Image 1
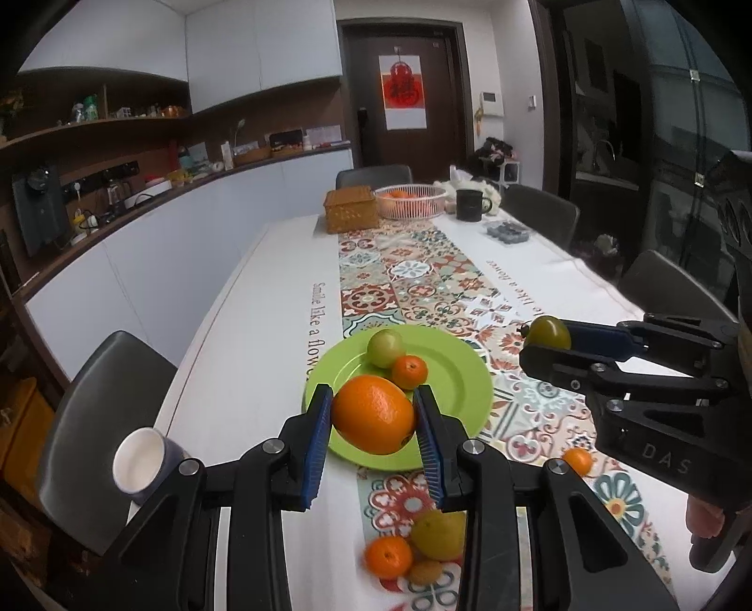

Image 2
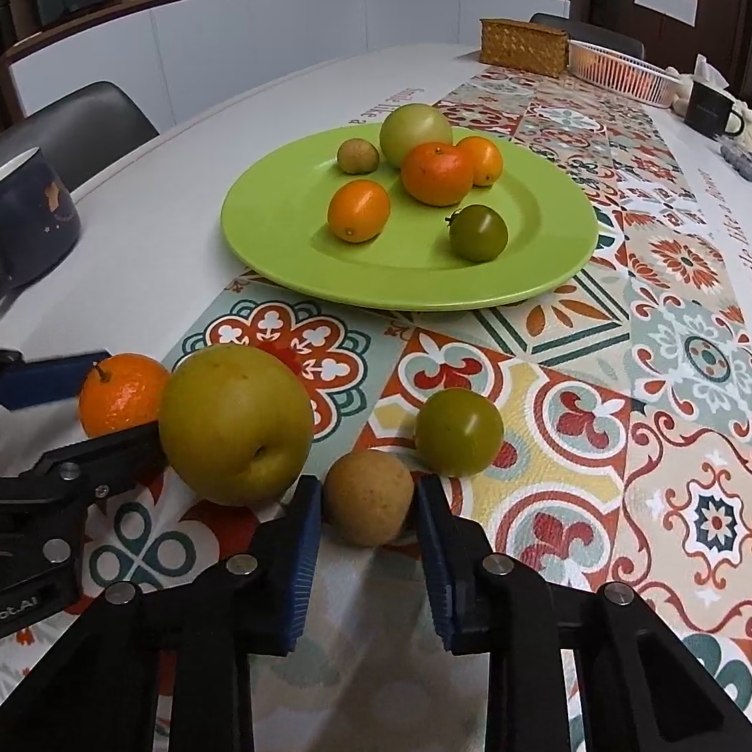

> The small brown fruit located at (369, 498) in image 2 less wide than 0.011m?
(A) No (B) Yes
A
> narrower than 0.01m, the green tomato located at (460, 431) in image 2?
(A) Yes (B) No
B
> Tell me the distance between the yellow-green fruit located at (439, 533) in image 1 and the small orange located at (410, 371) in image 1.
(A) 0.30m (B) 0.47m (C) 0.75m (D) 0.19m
D
